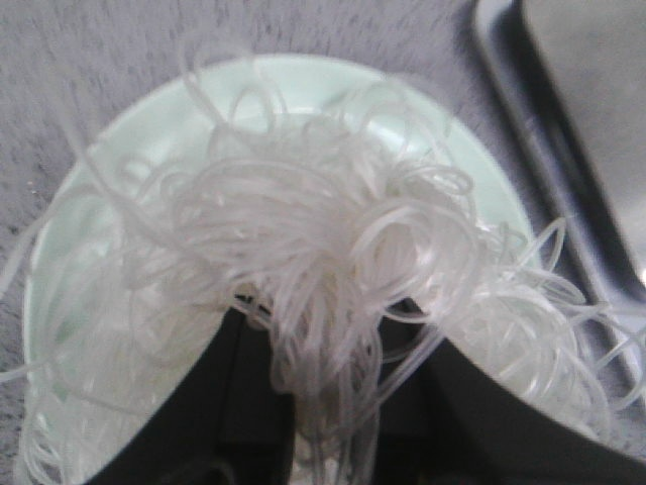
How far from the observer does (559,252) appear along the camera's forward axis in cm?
20.3

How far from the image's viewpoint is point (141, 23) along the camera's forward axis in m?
0.20

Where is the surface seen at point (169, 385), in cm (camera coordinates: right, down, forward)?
(-4.3, 4.5, 13.7)

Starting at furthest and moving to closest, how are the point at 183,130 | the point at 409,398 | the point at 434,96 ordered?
the point at 434,96 > the point at 183,130 > the point at 409,398

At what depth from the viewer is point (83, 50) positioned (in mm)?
198

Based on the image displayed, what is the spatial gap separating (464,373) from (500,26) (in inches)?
6.80

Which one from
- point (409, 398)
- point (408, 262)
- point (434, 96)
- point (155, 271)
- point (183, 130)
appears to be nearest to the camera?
point (409, 398)

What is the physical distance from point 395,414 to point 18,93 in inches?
7.39

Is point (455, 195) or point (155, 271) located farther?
point (455, 195)

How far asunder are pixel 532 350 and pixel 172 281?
0.12m

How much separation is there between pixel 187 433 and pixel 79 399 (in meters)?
0.10

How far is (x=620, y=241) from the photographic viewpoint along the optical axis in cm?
18.6

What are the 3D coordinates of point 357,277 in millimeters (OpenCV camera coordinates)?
(8, 13, 115)

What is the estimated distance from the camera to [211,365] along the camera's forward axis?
0.09 metres

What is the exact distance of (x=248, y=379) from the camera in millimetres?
85

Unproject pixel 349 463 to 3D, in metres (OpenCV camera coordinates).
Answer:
(0.005, 0.043, 0.089)

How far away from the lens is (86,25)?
201 mm

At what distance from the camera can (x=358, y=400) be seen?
88 millimetres

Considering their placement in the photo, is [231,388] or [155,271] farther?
[155,271]

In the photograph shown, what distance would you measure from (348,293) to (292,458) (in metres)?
0.04

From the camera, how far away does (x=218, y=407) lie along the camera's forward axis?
7.7 centimetres

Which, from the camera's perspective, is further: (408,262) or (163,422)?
(408,262)

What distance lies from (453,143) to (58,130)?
15.4 centimetres
